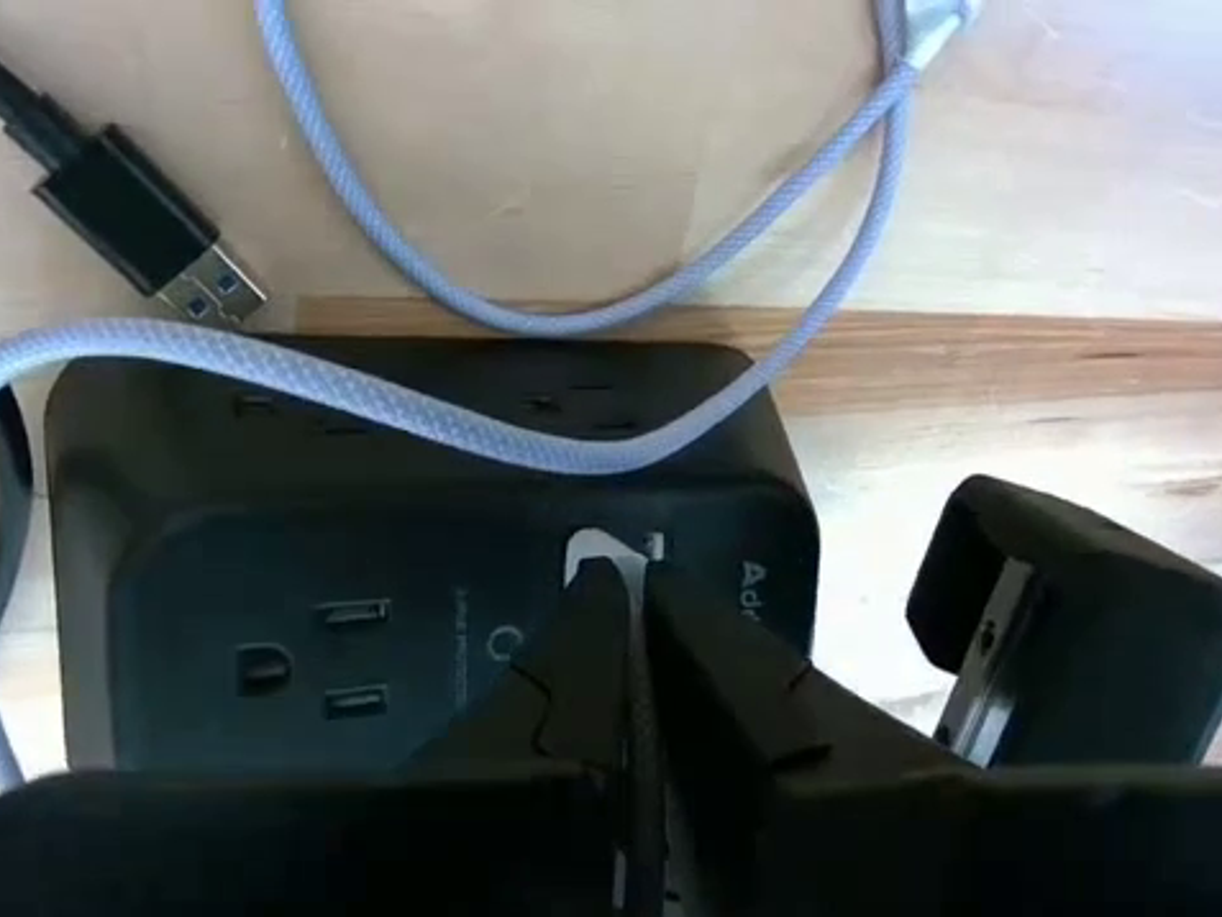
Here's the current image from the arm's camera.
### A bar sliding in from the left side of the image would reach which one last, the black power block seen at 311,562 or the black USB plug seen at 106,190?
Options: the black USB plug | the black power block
the black power block

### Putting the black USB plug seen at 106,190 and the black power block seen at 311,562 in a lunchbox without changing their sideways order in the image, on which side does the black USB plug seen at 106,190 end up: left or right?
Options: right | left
left

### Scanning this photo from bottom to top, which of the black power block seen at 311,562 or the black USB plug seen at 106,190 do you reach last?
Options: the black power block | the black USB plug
the black USB plug

